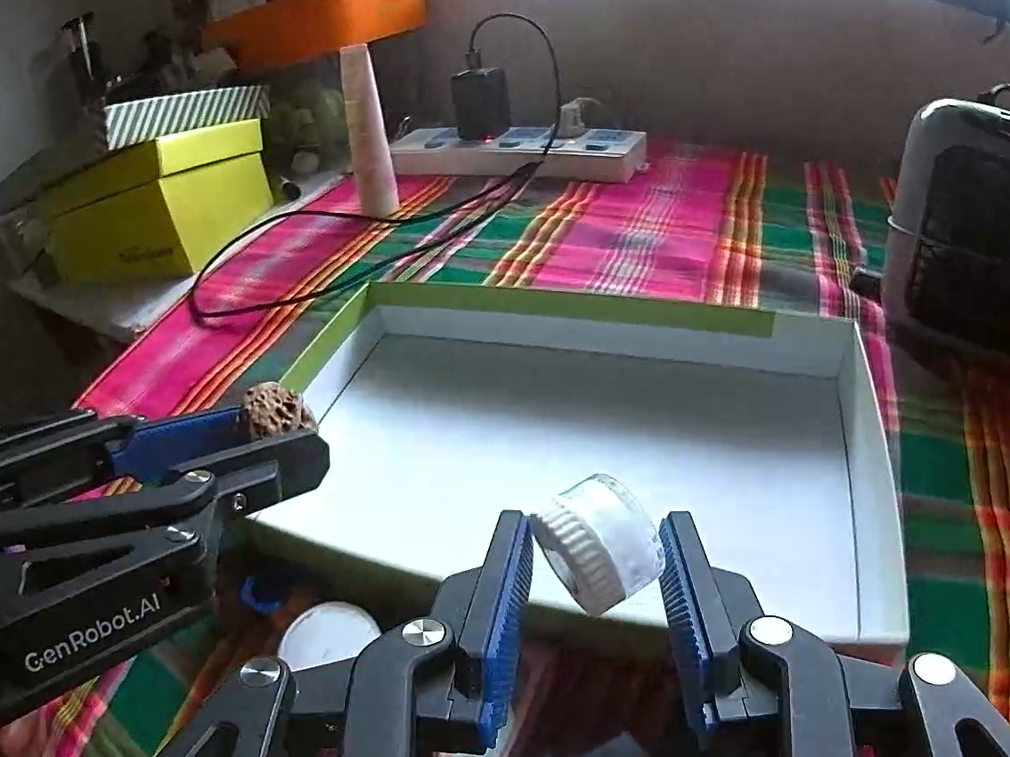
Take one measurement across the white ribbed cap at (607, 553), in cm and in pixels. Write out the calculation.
True size ~ 2.5 cm
Endpoints: (566, 489), (633, 593)
Size in pixels = sqrt((633 - 566)**2 + (593 - 489)**2) = 124 px
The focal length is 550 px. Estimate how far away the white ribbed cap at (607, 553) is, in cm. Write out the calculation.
Depth = focal length * true size / size in pixels = 550 * 2.5 / 124 = 11.1 cm
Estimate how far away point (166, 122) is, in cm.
32.3
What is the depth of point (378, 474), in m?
0.22
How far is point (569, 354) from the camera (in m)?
0.27
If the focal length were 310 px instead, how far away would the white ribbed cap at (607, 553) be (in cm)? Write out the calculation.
Depth = focal length * true size / size in pixels = 310 * 2.5 / 124 = 6.2 cm
